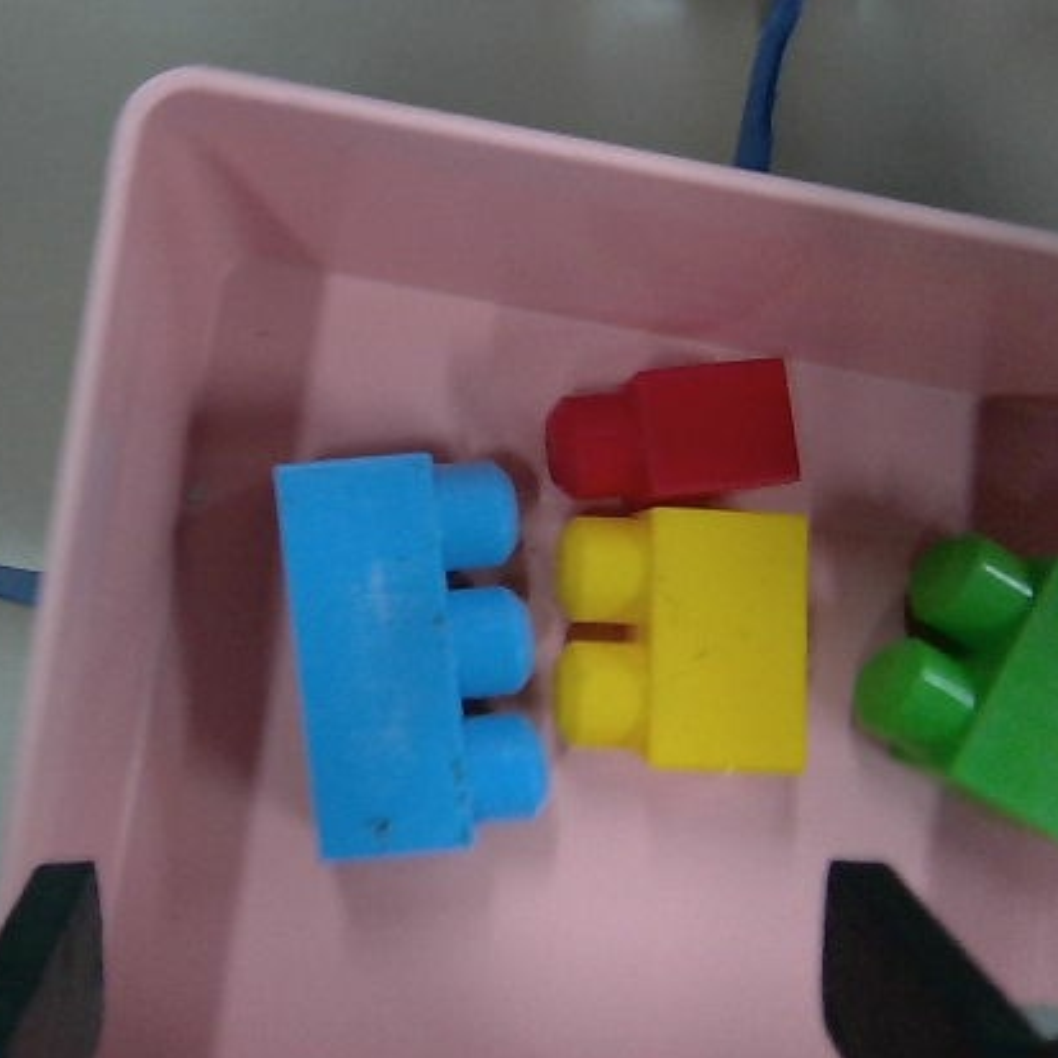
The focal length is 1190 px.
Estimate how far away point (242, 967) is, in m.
0.309
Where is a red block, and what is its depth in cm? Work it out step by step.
Location: (705, 429)
Edge pixels: (549, 454), (790, 414)
Apparent size = sqrt((790 - 549)^2 + (454 - 414)^2) = 244 px
Physical size: about 6.0 cm
Distance = focal length * physical size / apparent size = 1190 * 6.0 / 244 = 29.3 cm
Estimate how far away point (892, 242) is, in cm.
23.5
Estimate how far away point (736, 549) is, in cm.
29.4
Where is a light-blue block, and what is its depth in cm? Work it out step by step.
Location: (398, 646)
Edge pixels: (391, 458), (437, 850)
Apparent size = sqrt((437 - 391)^2 + (850 - 458)^2) = 395 px
Physical size: about 9.4 cm
Distance = focal length * physical size / apparent size = 1190 * 9.4 / 395 = 28.3 cm
